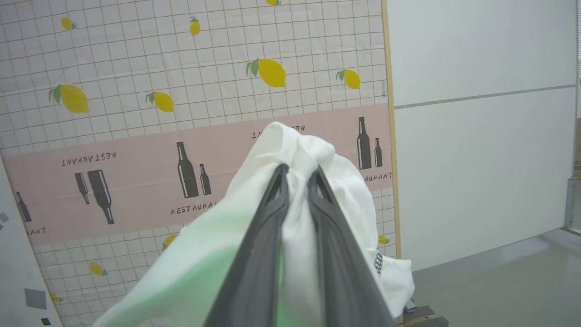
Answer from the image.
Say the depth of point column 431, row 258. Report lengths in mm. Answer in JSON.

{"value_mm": 1020}

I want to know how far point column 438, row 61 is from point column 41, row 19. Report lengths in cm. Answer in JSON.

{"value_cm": 130.3}

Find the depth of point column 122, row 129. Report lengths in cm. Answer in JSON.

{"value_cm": 65.9}

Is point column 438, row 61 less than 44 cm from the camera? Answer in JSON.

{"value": false}

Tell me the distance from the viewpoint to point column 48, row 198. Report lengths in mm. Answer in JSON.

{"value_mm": 666}

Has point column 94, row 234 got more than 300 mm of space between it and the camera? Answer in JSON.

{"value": true}

